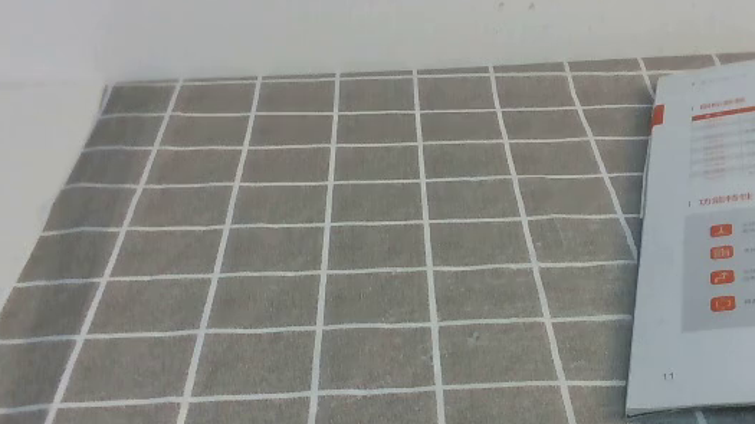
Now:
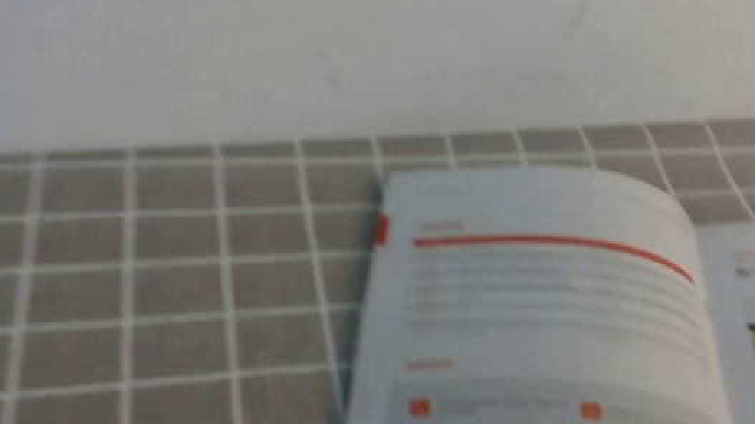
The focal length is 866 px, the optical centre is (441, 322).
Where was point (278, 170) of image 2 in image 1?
[549, 81]
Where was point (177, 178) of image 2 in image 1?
[457, 88]
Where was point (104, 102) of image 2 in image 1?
[398, 15]
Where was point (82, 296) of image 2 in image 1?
[382, 163]
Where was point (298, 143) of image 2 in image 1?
[566, 62]
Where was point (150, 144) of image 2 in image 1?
[433, 63]
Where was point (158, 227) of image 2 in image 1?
[444, 120]
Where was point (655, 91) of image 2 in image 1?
out of view
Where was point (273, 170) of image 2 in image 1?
[545, 82]
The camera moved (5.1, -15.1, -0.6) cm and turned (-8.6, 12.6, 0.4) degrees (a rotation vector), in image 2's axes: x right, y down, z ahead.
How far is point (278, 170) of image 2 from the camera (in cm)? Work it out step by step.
In image 1: (549, 81)
Lens distortion: small
Without the rotation = (549, 81) rotated by (8.6, -12.6, -0.4) degrees = (356, -66)
Disparity in y = -66 − 170 = -236 px
Pixels from centre = -66 − 322 = -388 px
Depth = (focal length × move down − pixels from centre × move ahead) ÷ disparity = (866 × (-15.1) − (-388) × (-0.6)) ÷ (-236) = (-13076.6 − 232.8) ÷ (-236) = -13309.4 ÷ (-236) = 56.4 cm
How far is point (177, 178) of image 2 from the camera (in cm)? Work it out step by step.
In image 1: (457, 88)
Lens distortion: small
Without the rotation = (457, 88) rotated by (8.6, -12.6, -0.4) degrees = (257, -65)
Disparity in y = -65 − 178 = -243 px
Pixels from centre = -65 − 322 = -387 px
Depth = (focal length × move down − pixels from centre × move ahead) ÷ disparity = (866 × (-15.1) − (-387) × (-0.6)) ÷ (-243) = (-13076.6 − 232.2) ÷ (-243) = -13308.8 ÷ (-243) = 54.8 cm
